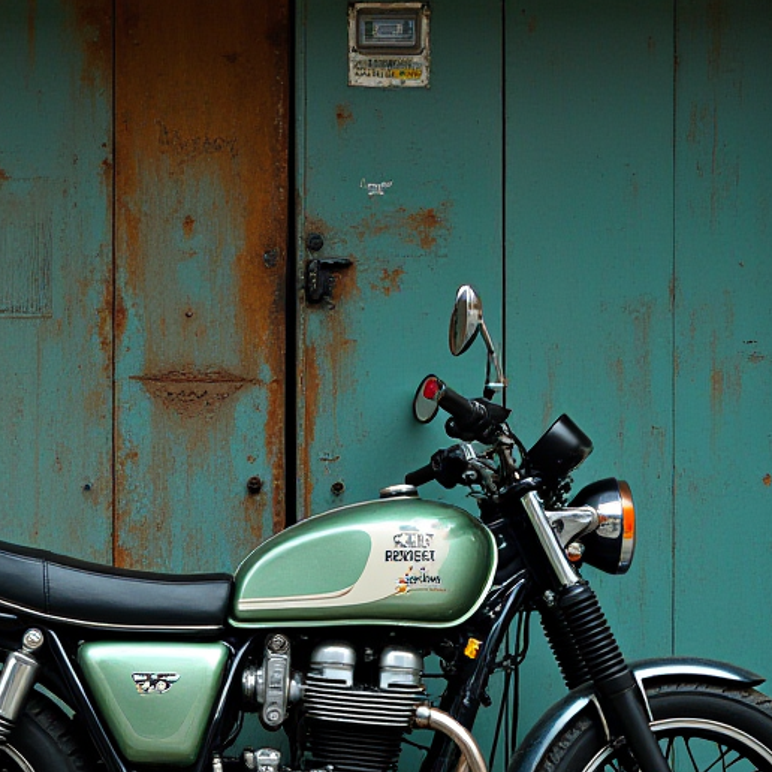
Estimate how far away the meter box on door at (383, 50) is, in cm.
387.5
